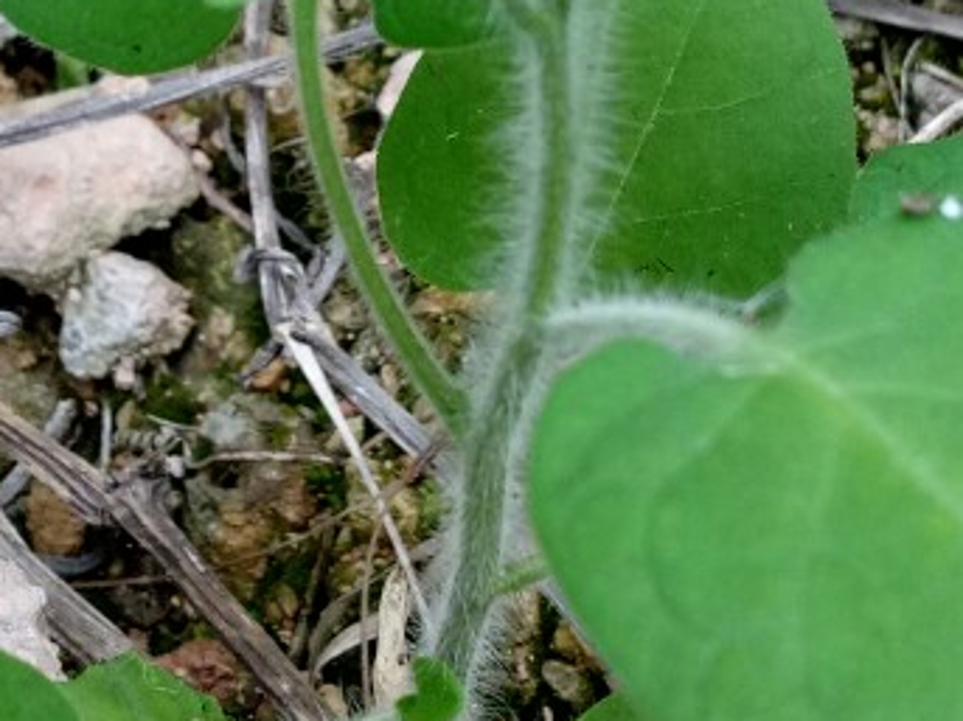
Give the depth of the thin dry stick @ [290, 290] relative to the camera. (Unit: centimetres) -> 40.5
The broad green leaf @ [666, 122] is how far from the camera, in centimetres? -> 36.0
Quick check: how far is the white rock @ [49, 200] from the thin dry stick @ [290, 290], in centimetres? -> 3.5
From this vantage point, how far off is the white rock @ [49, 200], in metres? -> 0.404
